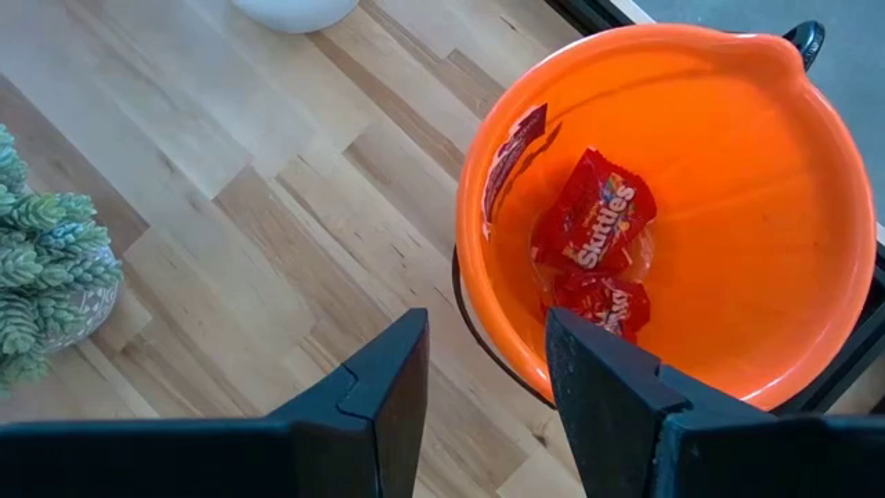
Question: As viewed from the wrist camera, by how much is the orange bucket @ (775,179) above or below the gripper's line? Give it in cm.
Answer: Shift 1.3 cm up to line up.

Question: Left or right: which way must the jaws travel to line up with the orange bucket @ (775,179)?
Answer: For the orange bucket @ (775,179), it's right.

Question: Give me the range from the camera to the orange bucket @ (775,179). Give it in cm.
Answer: Close to 20.9 cm.

